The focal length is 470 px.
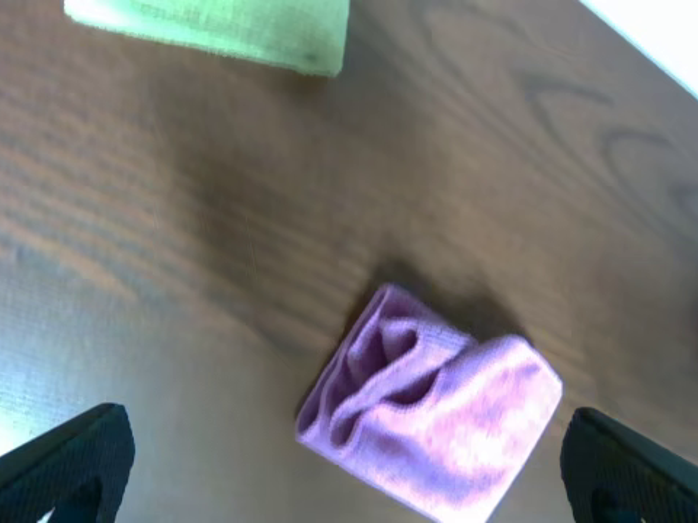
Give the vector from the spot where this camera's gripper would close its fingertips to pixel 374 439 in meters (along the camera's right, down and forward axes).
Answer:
(0.016, 0.062, 0.158)

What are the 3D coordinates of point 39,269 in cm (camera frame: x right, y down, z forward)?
(-15.2, 0.4, 22.8)

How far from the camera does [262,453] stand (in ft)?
0.887

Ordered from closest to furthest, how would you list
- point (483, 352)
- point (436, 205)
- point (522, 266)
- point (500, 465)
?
point (483, 352) → point (500, 465) → point (436, 205) → point (522, 266)

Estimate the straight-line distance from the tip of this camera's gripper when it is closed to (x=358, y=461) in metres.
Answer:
0.162

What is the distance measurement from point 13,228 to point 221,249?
0.100 m

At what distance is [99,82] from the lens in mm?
242

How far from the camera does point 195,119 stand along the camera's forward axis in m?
0.262

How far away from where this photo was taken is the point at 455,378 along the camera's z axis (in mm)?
255

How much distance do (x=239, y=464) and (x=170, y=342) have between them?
0.080 m

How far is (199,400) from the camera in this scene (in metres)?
0.257

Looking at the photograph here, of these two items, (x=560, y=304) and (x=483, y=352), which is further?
(x=560, y=304)

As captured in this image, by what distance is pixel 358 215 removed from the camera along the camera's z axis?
0.302 metres

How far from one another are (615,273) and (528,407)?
0.178 metres

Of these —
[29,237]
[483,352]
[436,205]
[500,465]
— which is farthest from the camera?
[436,205]

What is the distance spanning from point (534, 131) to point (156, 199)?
0.929 feet

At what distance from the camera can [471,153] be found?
34.2 centimetres

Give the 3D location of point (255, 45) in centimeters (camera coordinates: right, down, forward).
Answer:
(-5.3, -12.2, 26.5)

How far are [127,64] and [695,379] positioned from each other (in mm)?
528

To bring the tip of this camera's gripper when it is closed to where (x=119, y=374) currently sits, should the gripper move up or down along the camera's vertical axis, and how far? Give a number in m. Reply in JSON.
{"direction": "down", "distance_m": 0.024}

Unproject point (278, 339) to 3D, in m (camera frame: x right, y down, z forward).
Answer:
(-0.041, 0.046, 0.277)

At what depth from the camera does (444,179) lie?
331 mm

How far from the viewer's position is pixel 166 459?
249 millimetres

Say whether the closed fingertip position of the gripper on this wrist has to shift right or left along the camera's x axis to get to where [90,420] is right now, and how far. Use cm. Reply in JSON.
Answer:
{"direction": "left", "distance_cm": 4.4}

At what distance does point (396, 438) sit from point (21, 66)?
0.901 ft

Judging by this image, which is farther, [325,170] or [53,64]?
[325,170]

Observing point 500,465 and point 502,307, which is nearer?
point 500,465
